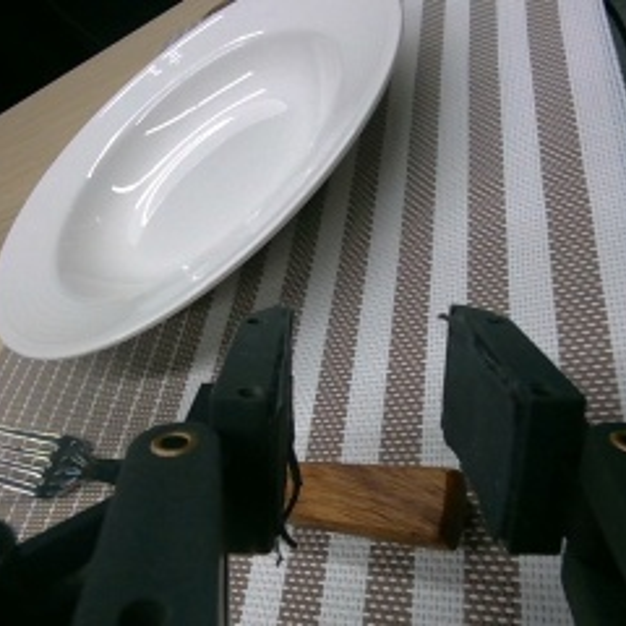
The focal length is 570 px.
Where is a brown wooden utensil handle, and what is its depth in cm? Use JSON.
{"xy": [384, 502], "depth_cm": 12.8}
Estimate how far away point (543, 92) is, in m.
0.190
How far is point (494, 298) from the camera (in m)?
0.155
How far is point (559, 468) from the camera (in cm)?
7.2
